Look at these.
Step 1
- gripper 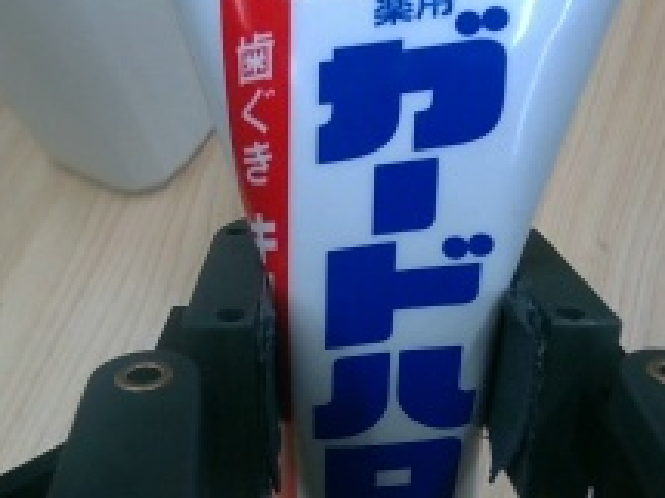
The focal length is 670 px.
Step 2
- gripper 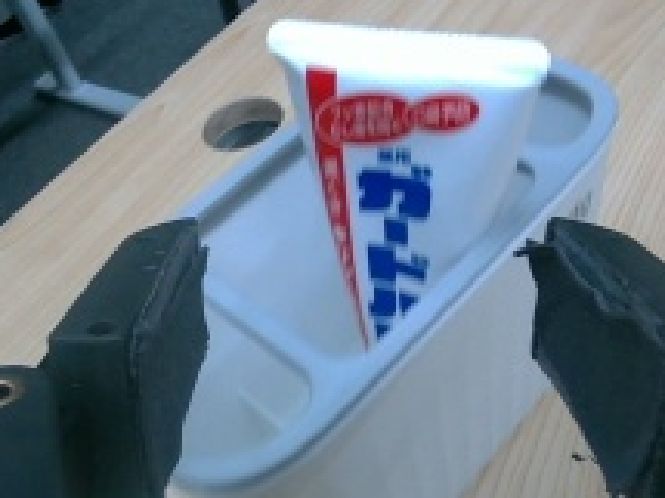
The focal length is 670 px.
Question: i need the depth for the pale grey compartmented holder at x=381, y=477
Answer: Approximately 16.9 cm.

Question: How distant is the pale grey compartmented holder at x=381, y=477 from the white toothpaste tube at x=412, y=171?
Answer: Approximately 7.9 cm.

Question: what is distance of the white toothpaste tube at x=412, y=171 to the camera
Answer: Approximately 14.7 cm.

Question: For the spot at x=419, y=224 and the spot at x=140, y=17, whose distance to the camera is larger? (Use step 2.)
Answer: The spot at x=140, y=17.

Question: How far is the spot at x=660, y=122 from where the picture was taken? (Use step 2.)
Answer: Approximately 33.1 cm.

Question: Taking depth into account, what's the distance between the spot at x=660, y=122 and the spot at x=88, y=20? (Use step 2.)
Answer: Approximately 213.8 cm.

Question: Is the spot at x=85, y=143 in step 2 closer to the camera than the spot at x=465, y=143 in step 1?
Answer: No.

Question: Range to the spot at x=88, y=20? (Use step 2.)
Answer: Approximately 213.8 cm.

